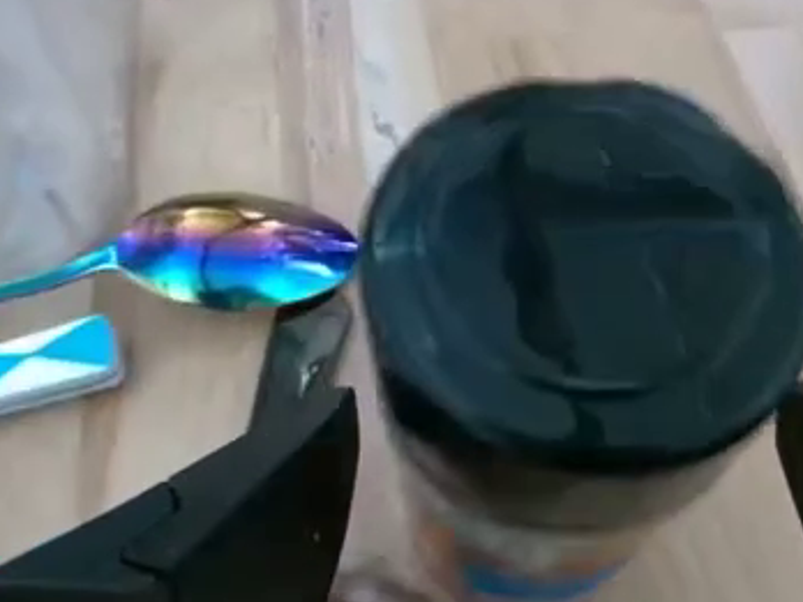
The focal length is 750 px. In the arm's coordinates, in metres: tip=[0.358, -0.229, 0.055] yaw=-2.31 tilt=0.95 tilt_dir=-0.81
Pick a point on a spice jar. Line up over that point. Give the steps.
Spice jar: pixel (584, 354)
Spot straight below the gripper: (561, 407)
Gap right in the picture ≈ -0.005 m, ignoring height (the point only appears right of the landing spot because of the viewpoint)
Gap up in the picture ≈ -0.013 m, ignoring height (the point only appears above the landing spot because of the viewpoint)
Picture right, in the arm's axes = (cos(yaw), sin(yaw)) = (cos(-2.31), sin(-2.31)) = (-0.674, -0.739)
Picture up, in the arm's axes = (-sin(yaw), cos(yaw)) = (0.739, -0.674)
Move = gap right × picture right + gap up × picture up = -0.005 × (-0.674, -0.739) + (-0.013) × (0.739, -0.674) = (-0.006, 0.012) m
Goal = tip + move = (0.358, -0.229) + (-0.006, 0.012) = (0.352, -0.217) m
Distance to move = √((-0.006)² + 0.012²) = 0.013 m
Lined up before the move (within 0.02 m)? 0.013 < 0.02, so yes
